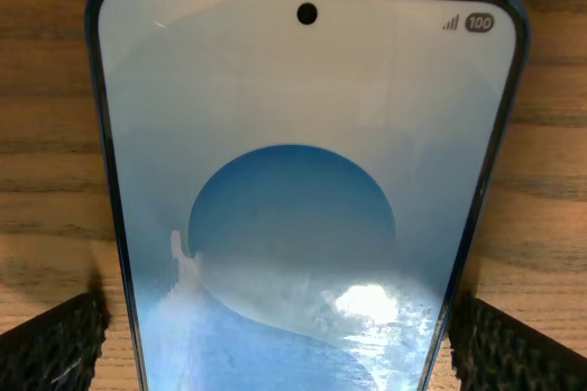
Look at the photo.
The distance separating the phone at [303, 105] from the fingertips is 2 inches.
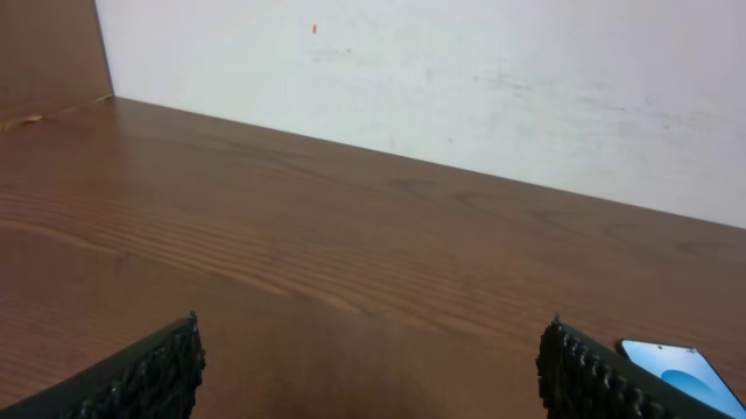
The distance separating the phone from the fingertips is 14 inches.
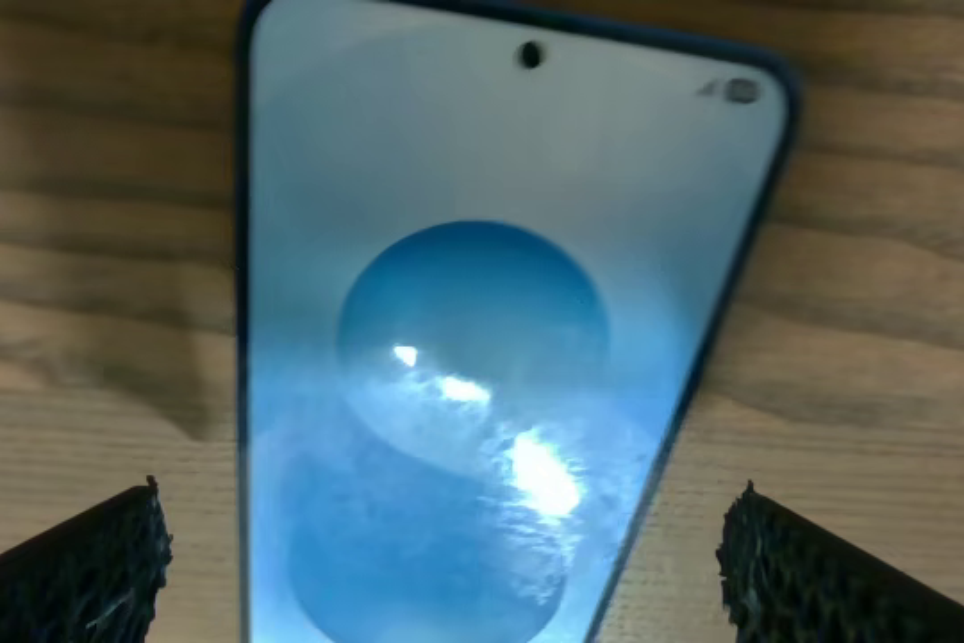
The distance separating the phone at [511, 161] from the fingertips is 2 inches.
